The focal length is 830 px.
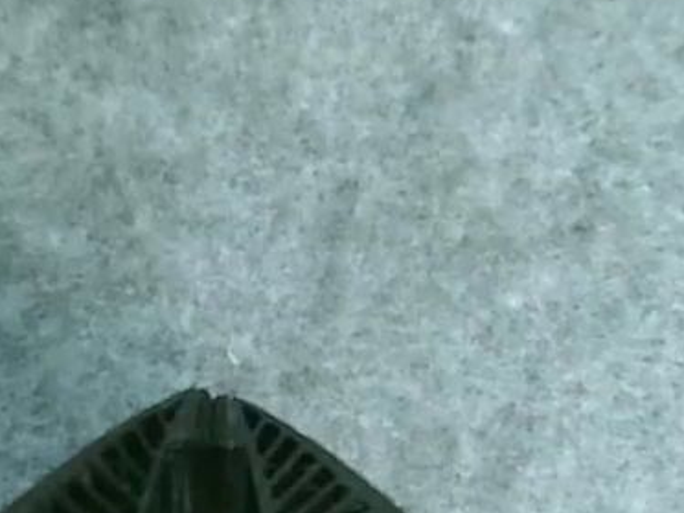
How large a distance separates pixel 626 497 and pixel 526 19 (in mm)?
86

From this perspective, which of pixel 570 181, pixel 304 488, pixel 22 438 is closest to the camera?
pixel 304 488

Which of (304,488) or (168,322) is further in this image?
(168,322)

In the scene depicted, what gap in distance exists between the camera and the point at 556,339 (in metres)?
0.148

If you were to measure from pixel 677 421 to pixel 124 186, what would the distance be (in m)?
0.104

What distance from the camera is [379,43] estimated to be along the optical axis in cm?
14.6

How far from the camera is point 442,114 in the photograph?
0.147m

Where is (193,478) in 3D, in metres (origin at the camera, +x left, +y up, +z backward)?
(0.020, -0.030, -0.111)

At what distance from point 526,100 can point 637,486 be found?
0.070m

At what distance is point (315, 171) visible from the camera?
0.464 ft

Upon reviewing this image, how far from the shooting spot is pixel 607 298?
151mm

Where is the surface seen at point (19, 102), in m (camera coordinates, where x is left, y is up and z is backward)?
(0.053, 0.025, -0.132)

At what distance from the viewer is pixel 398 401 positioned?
0.141 metres

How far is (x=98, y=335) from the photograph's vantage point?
13.1 cm

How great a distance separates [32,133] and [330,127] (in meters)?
0.050

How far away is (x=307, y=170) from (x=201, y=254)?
0.023 metres

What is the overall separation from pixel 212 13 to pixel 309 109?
2.3 centimetres

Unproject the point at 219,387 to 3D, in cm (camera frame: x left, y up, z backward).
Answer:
(2.0, -2.1, -13.5)

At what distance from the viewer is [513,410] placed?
14.5 cm

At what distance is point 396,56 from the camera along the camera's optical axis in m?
0.147

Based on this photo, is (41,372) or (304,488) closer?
(304,488)

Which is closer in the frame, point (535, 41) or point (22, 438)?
point (22, 438)

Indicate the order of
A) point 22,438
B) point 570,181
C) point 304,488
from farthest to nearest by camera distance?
point 570,181 > point 22,438 > point 304,488
